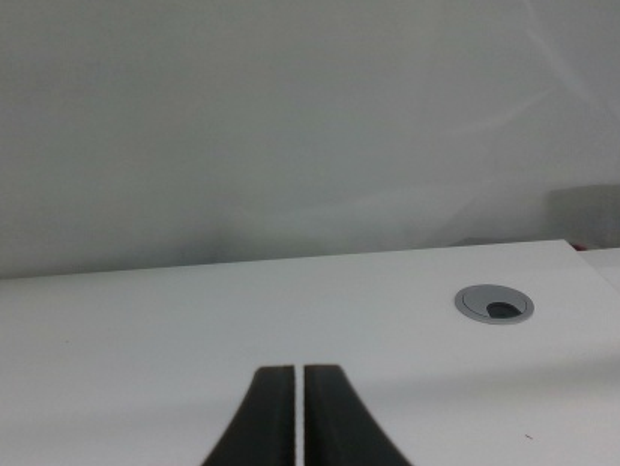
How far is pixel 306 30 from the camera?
55.5 centimetres

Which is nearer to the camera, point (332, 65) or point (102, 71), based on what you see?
point (102, 71)

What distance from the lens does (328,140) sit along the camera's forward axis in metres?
0.599

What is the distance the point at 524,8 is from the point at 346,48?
0.160m

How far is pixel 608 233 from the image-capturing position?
714 millimetres

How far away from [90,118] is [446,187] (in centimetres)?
32.7

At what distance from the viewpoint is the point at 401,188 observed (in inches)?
25.05

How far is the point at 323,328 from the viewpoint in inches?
19.91

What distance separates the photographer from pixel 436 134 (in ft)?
2.044

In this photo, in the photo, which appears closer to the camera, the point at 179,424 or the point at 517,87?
the point at 179,424

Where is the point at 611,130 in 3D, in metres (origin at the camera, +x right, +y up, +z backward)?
(0.285, 0.097, -0.667)

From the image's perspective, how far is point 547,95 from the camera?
63.5 cm

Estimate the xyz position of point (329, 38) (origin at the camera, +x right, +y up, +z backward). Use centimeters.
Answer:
(1.6, 16.0, -56.2)

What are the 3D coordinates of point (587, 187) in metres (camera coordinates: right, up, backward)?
(0.271, 0.045, -0.687)

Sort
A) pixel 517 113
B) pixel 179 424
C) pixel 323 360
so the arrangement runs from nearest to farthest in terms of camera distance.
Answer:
pixel 179 424 < pixel 323 360 < pixel 517 113

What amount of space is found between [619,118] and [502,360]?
0.319 m

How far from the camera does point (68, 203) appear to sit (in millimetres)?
567

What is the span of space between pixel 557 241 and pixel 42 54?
48.5 cm

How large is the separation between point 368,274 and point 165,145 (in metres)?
0.205

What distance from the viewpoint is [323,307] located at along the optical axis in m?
0.534

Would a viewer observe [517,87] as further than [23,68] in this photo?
Yes

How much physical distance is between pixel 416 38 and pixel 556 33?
0.424 ft

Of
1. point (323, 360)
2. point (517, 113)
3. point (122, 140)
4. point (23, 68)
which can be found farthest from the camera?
point (517, 113)
